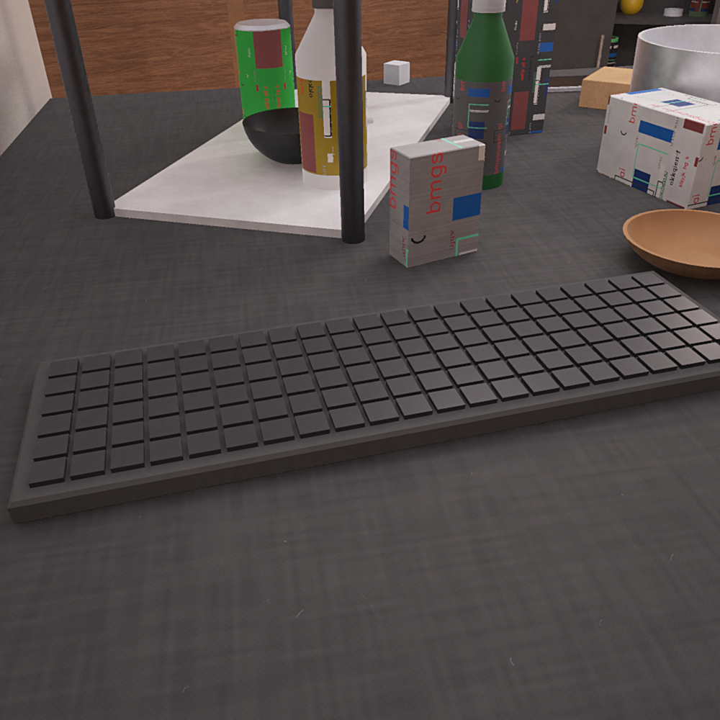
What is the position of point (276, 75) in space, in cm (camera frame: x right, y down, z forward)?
(-9.8, -33.6, 83.6)

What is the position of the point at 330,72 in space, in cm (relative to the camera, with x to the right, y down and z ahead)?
(-2.6, -26.0, 63.9)

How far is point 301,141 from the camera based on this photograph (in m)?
0.696

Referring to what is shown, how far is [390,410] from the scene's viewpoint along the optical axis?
384 mm

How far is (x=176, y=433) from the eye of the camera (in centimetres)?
37.0

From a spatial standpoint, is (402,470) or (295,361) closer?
(402,470)

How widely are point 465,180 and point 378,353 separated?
0.637 ft

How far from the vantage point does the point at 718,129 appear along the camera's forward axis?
0.625 meters

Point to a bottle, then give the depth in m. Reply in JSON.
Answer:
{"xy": [484, 87], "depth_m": 0.661}

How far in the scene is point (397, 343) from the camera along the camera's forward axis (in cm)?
44.2

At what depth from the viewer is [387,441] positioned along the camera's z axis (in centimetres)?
37.3

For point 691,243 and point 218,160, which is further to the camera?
point 218,160

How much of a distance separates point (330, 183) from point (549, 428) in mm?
392

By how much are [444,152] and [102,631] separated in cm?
39.6

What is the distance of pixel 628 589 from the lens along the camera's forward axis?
0.303 metres

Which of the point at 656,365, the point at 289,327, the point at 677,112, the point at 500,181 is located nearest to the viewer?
the point at 656,365

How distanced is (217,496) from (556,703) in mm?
182

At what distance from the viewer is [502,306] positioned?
478mm
